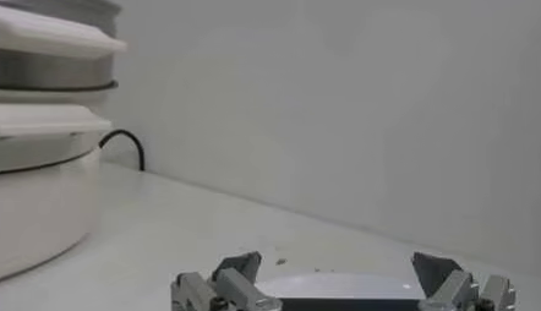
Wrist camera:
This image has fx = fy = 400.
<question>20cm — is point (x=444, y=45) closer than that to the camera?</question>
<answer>no</answer>
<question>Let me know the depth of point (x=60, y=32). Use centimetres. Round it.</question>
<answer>It's 27cm away.</answer>
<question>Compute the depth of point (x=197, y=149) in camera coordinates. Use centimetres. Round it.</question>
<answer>I'd say 61cm.</answer>
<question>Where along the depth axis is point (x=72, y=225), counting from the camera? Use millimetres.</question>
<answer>Looks like 368mm.</answer>
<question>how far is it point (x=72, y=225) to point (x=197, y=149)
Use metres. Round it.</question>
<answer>Close to 0.26m.</answer>
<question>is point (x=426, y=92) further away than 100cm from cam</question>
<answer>no</answer>
